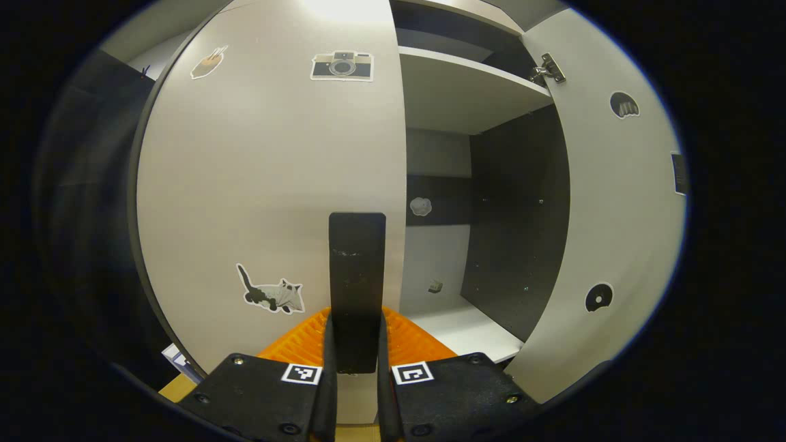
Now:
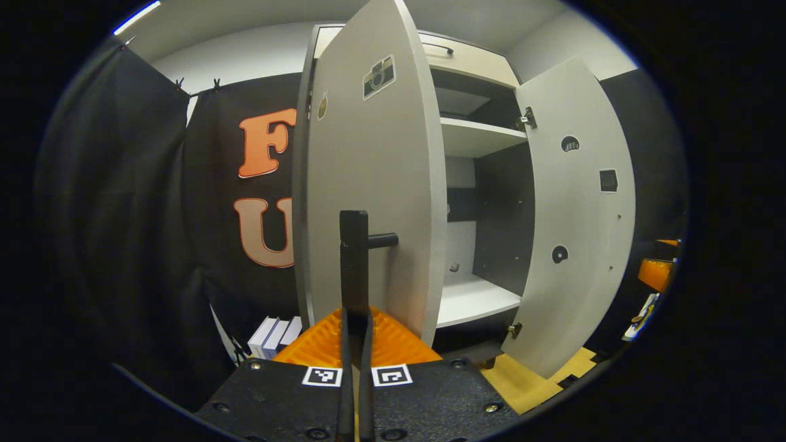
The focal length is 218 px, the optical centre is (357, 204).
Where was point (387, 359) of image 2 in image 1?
on the gripper
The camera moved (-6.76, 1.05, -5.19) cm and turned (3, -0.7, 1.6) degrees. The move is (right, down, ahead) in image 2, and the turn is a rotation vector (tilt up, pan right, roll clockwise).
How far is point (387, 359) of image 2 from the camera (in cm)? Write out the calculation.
Same point in image 1: it moves with the camera, so can't triangulate
Depth: about 2.4 cm
